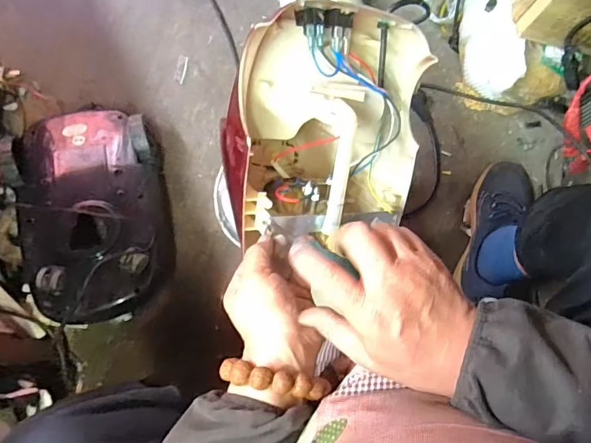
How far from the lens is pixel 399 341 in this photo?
0.300m

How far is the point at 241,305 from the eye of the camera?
42.7 cm

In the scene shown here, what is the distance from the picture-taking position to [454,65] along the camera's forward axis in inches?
35.07

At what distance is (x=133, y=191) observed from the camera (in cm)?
83.7

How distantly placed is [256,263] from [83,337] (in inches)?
22.42

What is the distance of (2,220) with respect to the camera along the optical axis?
34.24 inches

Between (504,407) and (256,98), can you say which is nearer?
(504,407)

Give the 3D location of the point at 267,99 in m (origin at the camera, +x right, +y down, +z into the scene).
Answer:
(-0.028, -0.141, 0.519)

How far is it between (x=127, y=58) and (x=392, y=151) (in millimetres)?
690

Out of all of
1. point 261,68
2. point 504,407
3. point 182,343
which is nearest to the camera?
point 504,407

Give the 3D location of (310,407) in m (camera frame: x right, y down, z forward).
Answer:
(0.016, 0.157, 0.383)

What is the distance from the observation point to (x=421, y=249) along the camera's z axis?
0.336 metres

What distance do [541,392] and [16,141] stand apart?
90.3cm

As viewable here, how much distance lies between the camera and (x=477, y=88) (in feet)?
2.679

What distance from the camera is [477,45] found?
0.793 metres

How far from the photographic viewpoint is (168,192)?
92.8cm

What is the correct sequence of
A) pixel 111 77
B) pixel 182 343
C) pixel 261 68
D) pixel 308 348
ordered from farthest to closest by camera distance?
1. pixel 111 77
2. pixel 182 343
3. pixel 261 68
4. pixel 308 348

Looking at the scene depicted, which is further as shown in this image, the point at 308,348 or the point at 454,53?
the point at 454,53

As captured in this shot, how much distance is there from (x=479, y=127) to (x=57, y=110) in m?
0.854

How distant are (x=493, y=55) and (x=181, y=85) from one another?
2.070ft

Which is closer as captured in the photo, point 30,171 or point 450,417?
point 450,417

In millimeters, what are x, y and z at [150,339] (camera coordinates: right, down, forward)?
(-246, 208, 857)

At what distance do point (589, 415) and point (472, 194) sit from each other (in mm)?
597
